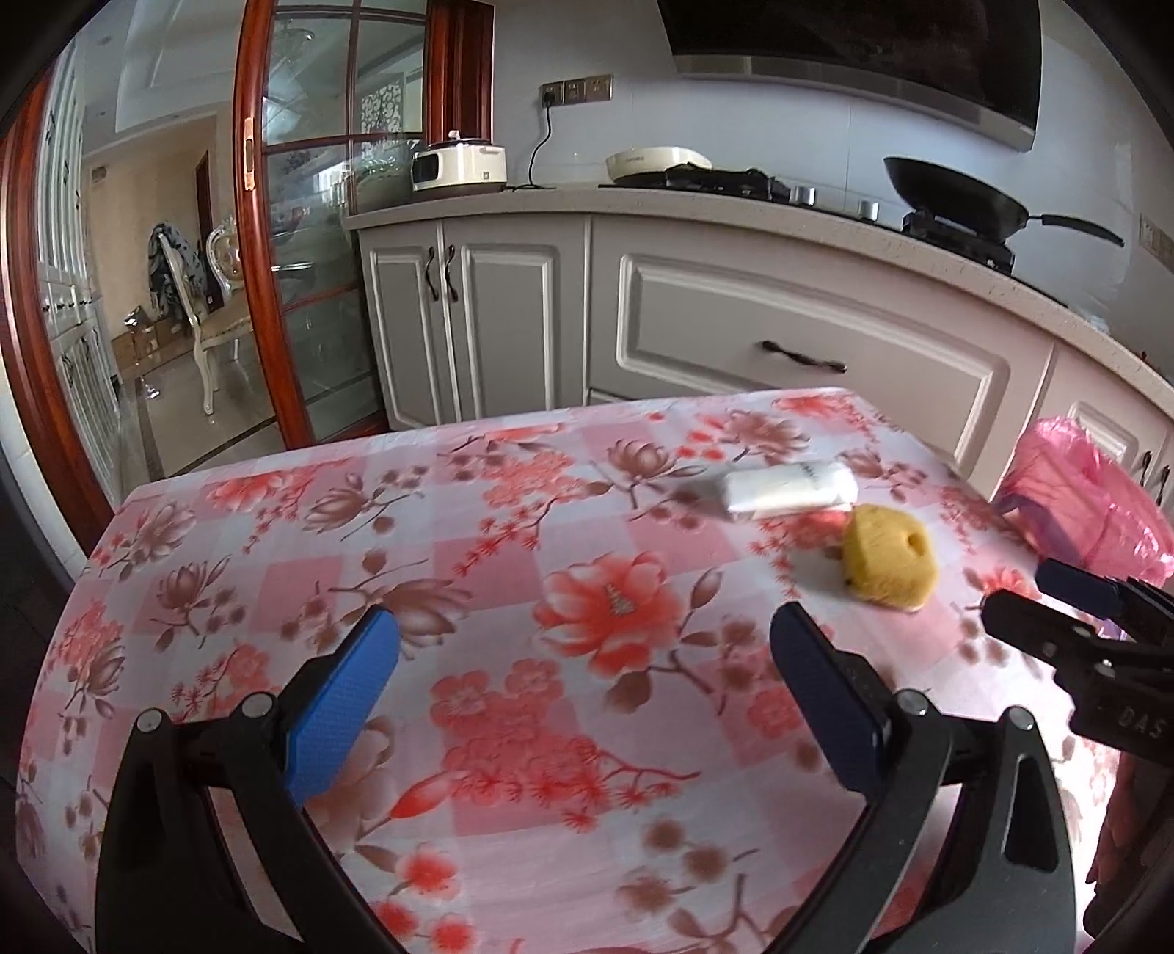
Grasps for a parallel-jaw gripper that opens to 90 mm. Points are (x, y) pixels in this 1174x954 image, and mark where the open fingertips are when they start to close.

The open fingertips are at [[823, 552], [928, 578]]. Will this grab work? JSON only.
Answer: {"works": true}

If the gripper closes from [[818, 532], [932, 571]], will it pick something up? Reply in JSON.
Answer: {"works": true}

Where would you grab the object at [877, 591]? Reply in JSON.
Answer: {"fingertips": [[817, 580], [938, 595]]}

